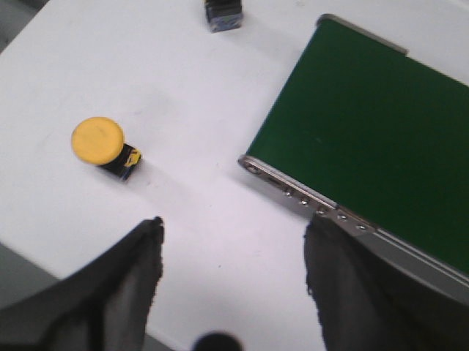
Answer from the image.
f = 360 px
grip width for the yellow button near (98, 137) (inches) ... 1.4
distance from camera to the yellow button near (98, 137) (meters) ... 0.269
